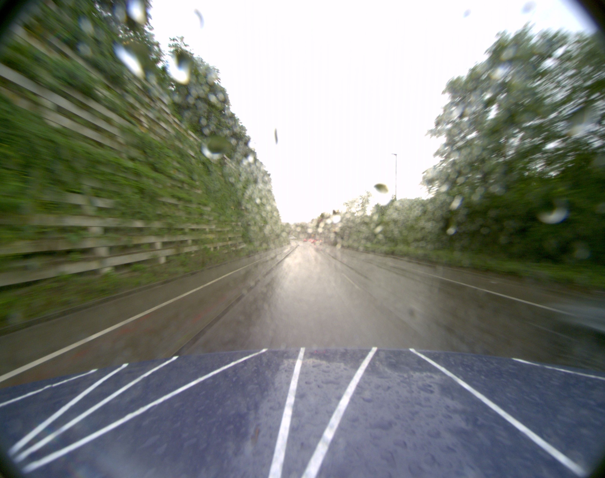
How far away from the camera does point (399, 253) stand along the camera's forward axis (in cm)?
1441

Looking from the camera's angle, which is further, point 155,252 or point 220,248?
point 220,248

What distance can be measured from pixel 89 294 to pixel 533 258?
539 inches

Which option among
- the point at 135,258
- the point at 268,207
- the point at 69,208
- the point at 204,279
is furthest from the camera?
the point at 268,207

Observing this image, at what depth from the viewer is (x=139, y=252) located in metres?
7.71

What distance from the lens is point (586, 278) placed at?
583 cm

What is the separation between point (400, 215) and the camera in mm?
19748

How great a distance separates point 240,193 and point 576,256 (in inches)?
936

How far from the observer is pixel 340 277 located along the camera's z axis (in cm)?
897

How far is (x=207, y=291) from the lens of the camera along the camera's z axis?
6409 mm

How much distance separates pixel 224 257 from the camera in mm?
14704

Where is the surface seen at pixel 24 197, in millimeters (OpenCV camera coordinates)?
(-5843, -922, 4445)

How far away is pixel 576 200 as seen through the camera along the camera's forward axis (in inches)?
232

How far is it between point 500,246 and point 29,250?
1562cm

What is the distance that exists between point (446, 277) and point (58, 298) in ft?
37.6

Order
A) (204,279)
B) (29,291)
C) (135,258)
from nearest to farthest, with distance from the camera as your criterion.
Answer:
(29,291)
(135,258)
(204,279)

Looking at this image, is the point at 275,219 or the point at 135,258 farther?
the point at 275,219

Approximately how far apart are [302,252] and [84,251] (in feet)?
66.6

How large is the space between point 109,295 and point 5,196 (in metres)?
2.53

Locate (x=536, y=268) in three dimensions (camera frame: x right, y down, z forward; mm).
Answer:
(8185, 940, 7452)

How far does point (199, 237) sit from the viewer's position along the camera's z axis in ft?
38.0

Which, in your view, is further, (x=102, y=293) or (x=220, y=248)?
(x=220, y=248)

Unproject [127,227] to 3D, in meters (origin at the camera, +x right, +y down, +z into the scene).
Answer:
(-5.80, -0.45, 7.01)
